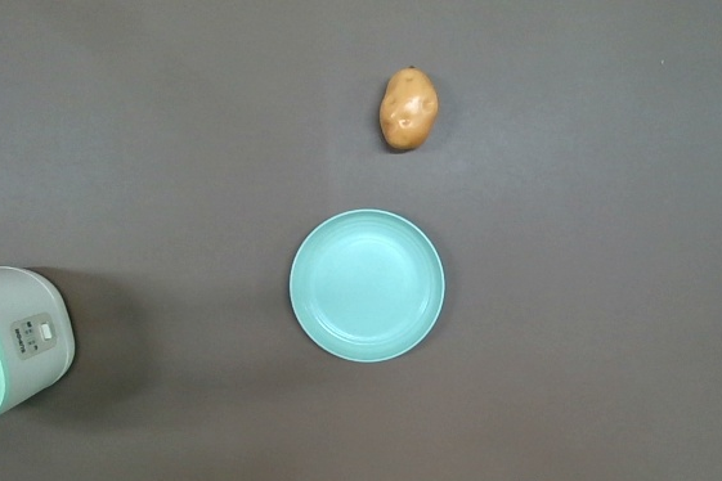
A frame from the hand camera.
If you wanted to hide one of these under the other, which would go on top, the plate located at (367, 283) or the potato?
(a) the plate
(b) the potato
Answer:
(a) the plate
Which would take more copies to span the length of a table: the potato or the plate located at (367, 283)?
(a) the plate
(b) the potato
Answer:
(b) the potato
